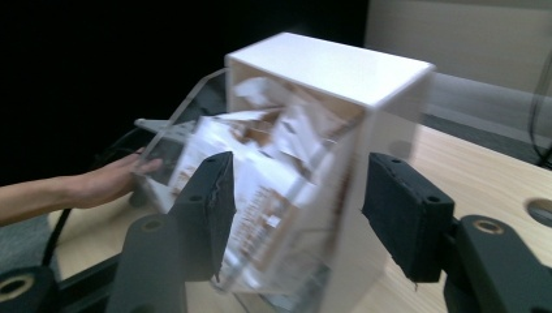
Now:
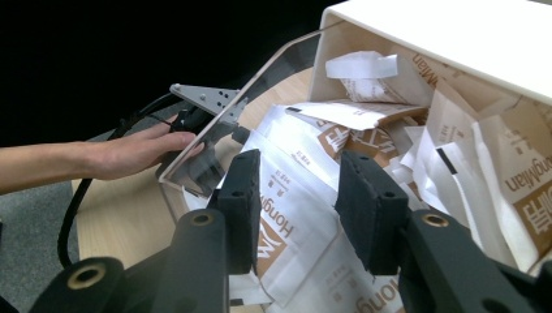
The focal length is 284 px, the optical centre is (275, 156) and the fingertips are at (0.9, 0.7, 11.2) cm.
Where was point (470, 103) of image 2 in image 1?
[313, 99]
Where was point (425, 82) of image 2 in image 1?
[286, 90]
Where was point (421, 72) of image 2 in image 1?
[283, 85]
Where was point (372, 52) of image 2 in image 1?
[257, 78]
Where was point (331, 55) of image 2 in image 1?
[236, 82]
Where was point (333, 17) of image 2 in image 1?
[231, 60]
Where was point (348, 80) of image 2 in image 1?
[248, 96]
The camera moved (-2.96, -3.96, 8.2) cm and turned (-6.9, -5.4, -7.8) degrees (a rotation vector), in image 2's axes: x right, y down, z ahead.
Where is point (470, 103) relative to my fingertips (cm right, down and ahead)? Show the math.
In image 1: (313, 99)
Lens distortion: small
Without the rotation = (313, 99) rotated by (6.9, 5.4, 7.8) degrees = (353, 69)
Parallax in x = 353 - 470 = -117 px
Pixels from centre = 353 - 275 = 78 px
Depth = (focal length * move right - pixels from centre * move ahead) / parallax = (284 * (-2.96) - 78 * 8.2) / (-117) = (-840.64 - 639.6) / (-117) = -1480.24 / (-117) = 12.7 cm
Right of the camera ≈ 8.9 cm
Down from the camera ≈ -2.4 cm
From the fingertips = (right, down, depth) - fingertips = (8.9, -2.4, 12.7) - (0.9, 0.7, 11.2) = (8.0, -3.1, 1.5) cm
Between the fingers? no
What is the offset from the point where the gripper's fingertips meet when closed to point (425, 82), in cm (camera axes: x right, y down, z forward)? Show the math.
In image 1: (286, 90)
Lens distortion: small
Without the rotation = (286, 90) rotated by (6.9, 5.4, 7.8) degrees = (326, 56)
Parallax in x = 326 - 425 = -99 px
Pixels from centre = 326 - 275 = 51 px
Depth = (focal length * move right - pixels from centre * move ahead) / parallax = (284 * (-2.96) - 51 * 8.2) / (-99) = (-840.64 - 418.2) / (-99) = -1258.84 / (-99) = 12.7 cm
Right of the camera = (x - centre x) * depth / focal length = (425 - 275) * 12.7 / 284 = 6.7 cm
Down from the camera = (y - centre y) * depth / focal length = (82 - 156) * 12.7 / 284 = -3.3 cm
From the fingertips = (right, down, depth) - fingertips = (6.7, -3.3, 12.7) - (0.9, 0.7, 11.2) = (5.8, -4.0, 1.5) cm
Between the fingers? no
